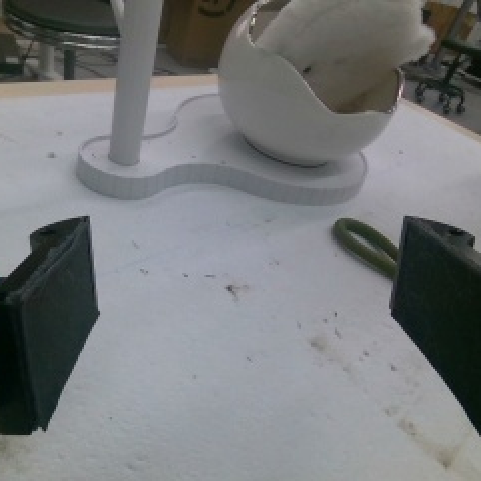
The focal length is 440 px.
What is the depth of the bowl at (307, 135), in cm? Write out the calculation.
Physical size ≈ 12.4 cm
Opposite edges: (226, 47), (374, 138)
Size in pixels = √((374 − 226)² + (138 − 47)²) = 174 px
Distance from the camera = focal length × physical size ÷ size in pixels = 440 × 12.4 ÷ 174 = 31.4 cm
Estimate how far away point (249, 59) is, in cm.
28.8
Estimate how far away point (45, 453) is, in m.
0.147
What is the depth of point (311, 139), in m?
0.300
